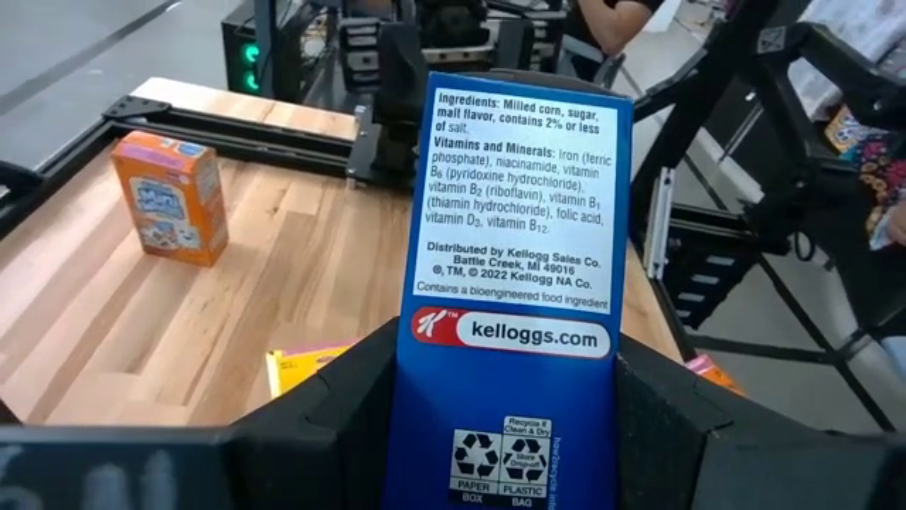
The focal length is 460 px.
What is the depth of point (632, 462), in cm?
7.7
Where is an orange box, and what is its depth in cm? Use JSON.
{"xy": [167, 172], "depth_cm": 40.1}
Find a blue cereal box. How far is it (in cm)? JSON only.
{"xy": [504, 422], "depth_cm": 8.3}
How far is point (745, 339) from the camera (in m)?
1.956
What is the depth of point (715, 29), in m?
0.524
